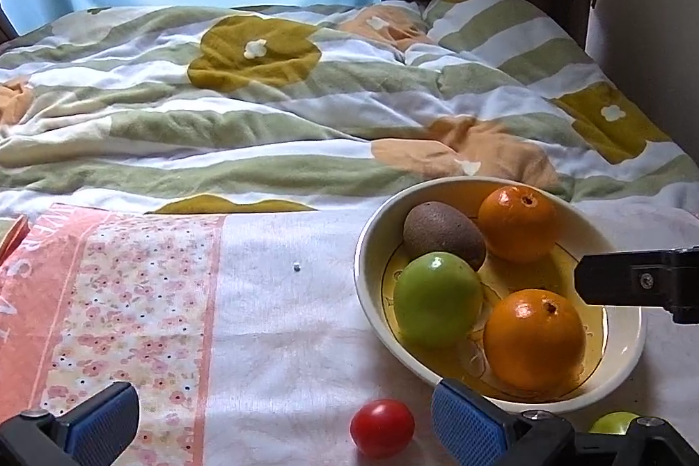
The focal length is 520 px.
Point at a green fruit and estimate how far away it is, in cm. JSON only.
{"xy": [438, 291], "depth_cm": 28.1}
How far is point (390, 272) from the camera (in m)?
0.348
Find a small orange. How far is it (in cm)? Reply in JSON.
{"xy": [519, 219], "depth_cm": 32.7}
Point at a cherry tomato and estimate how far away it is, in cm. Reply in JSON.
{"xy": [383, 423], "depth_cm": 25.8}
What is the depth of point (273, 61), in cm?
91.5
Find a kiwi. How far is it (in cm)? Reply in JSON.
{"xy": [434, 225], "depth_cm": 33.3}
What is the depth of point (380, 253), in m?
0.347
